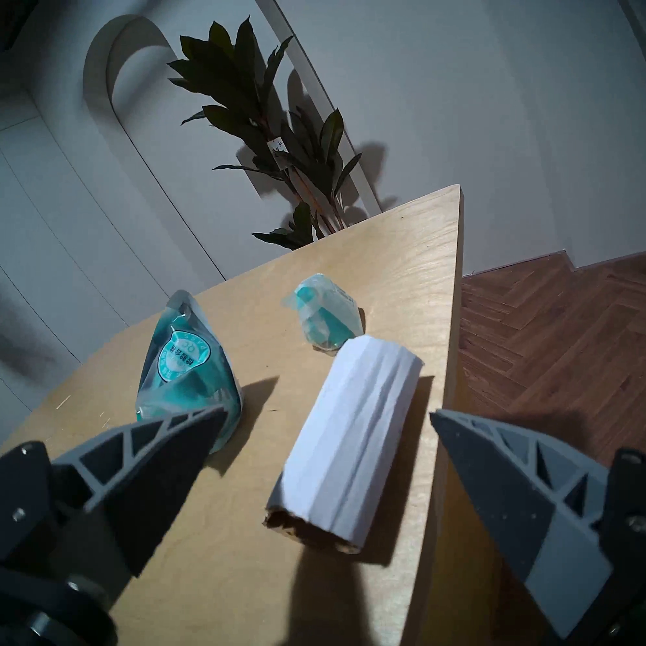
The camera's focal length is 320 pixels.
Longest visible extent of the white packet in cm? A rough figure will do. Reply in plain English.

Measured along its longest side, the white packet is about 9cm.

Give your best guess for how wide the white packet is. I need it in cm. A rough figure will do. Reply in plain English.

The white packet is roughly 4cm across.

